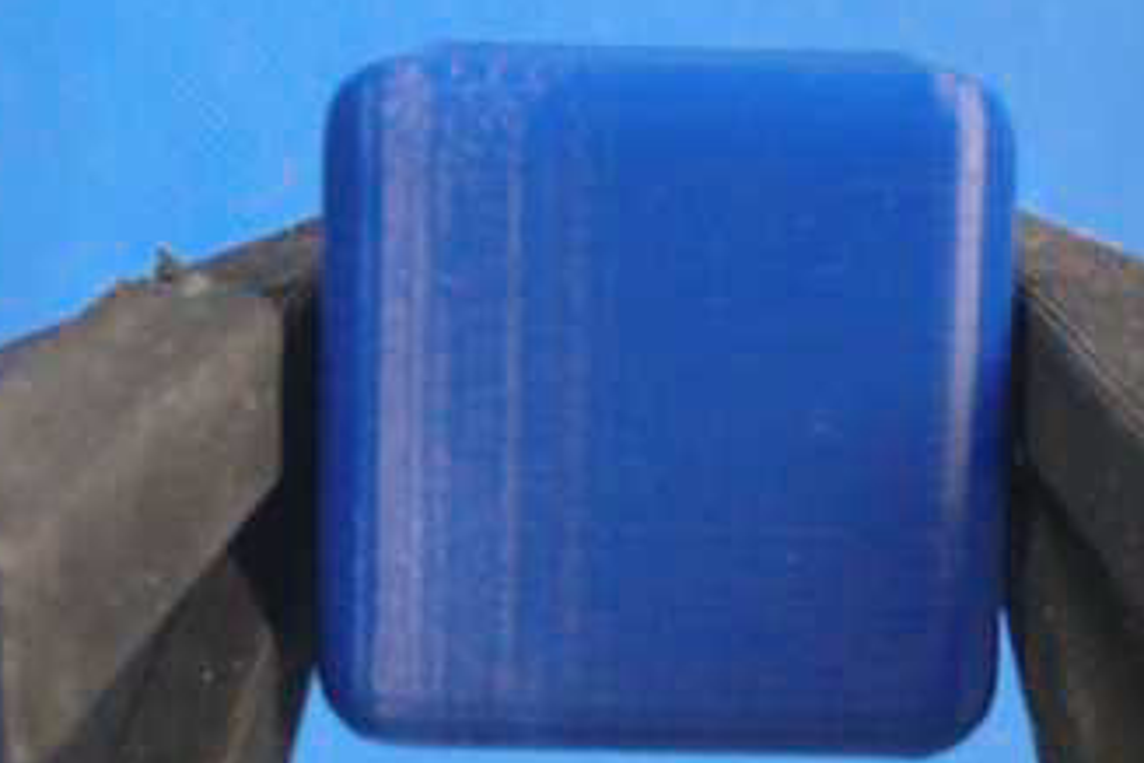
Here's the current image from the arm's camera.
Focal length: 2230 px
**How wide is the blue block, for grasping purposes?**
4 cm.

